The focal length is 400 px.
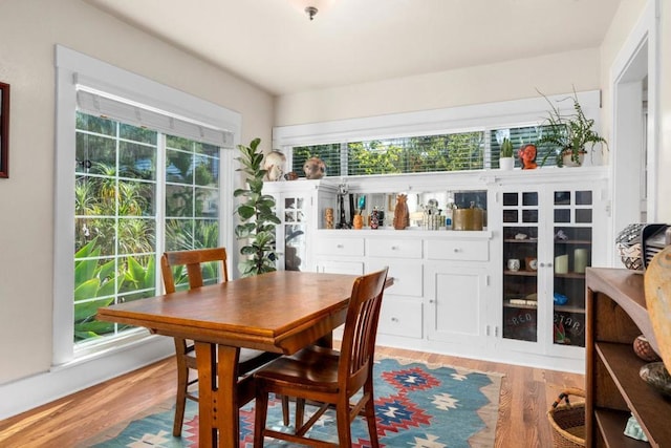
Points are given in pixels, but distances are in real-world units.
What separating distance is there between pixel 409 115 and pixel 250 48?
5.36 ft

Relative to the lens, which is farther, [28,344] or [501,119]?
[501,119]

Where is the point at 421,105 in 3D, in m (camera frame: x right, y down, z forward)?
(0.86, -1.17, 3.99)

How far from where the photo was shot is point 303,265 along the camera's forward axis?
163 inches

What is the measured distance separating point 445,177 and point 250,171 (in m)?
1.88

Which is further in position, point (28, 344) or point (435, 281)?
point (435, 281)

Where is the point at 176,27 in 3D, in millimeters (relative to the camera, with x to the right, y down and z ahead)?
(-1213, -1497, 3076)

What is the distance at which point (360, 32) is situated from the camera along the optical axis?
3096 mm

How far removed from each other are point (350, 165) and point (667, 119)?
2942 millimetres

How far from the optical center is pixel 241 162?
4066mm

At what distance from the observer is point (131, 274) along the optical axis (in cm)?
326

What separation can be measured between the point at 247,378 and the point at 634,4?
2932 millimetres

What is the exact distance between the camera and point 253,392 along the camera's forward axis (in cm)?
172

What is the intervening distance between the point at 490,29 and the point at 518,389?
2624 millimetres

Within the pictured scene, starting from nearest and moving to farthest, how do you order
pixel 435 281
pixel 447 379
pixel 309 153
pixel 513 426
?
pixel 513 426 < pixel 447 379 < pixel 435 281 < pixel 309 153

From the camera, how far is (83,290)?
291cm

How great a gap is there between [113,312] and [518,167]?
11.2ft

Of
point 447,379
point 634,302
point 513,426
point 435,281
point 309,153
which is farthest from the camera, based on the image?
point 309,153

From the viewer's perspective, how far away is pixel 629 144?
111 inches

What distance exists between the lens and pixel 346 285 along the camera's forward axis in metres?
2.12

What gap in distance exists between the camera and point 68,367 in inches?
104

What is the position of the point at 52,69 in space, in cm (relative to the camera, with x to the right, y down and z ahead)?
(-180, -98, 257)

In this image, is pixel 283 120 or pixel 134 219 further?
pixel 283 120
